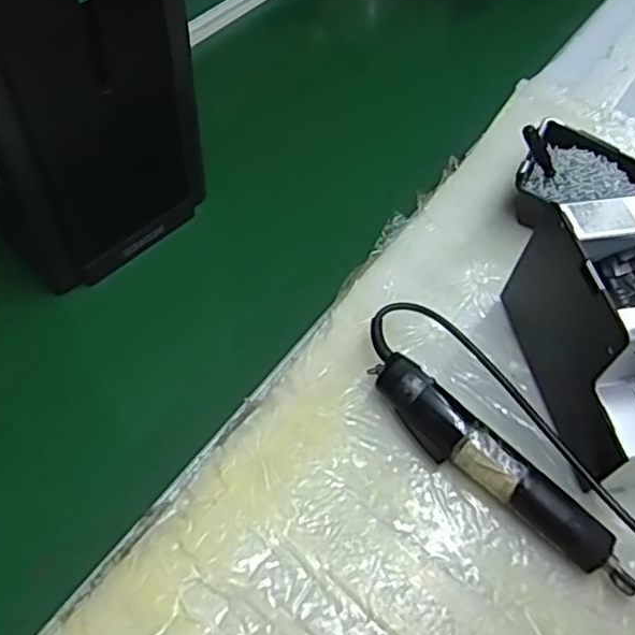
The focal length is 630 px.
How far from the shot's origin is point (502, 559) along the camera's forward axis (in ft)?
1.605

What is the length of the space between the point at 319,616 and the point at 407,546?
78 mm

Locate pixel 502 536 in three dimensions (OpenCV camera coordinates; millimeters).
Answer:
(135, 157, 499)

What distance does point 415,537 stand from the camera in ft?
1.616

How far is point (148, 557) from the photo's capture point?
0.472 m

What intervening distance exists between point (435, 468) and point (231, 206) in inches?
16.11

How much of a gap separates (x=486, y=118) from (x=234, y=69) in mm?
416

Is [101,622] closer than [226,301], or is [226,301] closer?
[101,622]

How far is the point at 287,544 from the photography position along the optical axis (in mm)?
483

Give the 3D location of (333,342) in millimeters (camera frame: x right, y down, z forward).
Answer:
(13, 19, 567)

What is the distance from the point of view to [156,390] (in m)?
0.805

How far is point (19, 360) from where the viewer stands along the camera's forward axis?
0.750 metres

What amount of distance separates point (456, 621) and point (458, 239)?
34.2 centimetres

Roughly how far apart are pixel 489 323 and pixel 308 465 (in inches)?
8.37

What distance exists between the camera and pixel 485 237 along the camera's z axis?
2.127 ft

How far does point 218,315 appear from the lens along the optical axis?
804mm

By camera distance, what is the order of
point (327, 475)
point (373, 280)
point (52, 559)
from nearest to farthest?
1. point (327, 475)
2. point (373, 280)
3. point (52, 559)

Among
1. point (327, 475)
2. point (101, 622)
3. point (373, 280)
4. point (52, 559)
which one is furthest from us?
point (52, 559)

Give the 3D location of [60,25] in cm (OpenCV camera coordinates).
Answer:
(-18.0, -20.4, 41.4)

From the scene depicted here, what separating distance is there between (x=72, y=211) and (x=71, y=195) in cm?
1.8

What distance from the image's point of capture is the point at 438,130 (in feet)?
2.521

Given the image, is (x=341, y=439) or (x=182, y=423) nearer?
(x=341, y=439)
